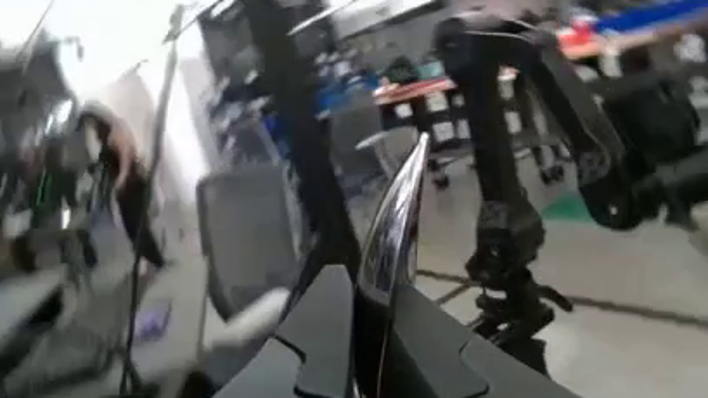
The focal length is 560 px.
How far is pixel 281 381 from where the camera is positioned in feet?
0.209

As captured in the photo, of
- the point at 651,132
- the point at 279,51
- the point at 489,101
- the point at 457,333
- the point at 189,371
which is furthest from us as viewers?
the point at 189,371

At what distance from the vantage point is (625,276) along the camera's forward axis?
2666 millimetres

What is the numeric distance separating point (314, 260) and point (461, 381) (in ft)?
1.650

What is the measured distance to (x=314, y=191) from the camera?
1.817 feet

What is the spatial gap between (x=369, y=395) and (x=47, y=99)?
4.124 metres

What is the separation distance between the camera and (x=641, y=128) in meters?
0.579

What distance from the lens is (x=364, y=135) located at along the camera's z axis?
13.819 ft

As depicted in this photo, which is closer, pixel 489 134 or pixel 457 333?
pixel 457 333

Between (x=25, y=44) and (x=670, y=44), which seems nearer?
(x=670, y=44)

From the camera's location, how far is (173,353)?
0.822 m

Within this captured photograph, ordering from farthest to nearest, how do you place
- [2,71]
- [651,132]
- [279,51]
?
[2,71] → [651,132] → [279,51]

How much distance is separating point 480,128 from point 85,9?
3779 mm

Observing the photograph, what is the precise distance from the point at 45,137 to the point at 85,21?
34.17 inches

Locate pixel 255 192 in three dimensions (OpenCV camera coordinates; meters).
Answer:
(-0.323, -0.020, 1.800)

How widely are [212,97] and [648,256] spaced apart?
2.919 meters

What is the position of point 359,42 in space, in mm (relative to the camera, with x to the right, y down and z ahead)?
(32, -1236, 4415)

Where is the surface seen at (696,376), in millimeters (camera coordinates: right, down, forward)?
(1082, 562, 1899)

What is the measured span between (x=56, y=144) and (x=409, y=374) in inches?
156.60

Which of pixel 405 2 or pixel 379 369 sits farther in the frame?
pixel 405 2

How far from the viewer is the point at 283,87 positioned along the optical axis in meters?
0.507

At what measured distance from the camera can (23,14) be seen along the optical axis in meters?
3.485

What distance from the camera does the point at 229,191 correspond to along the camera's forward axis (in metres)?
1.863
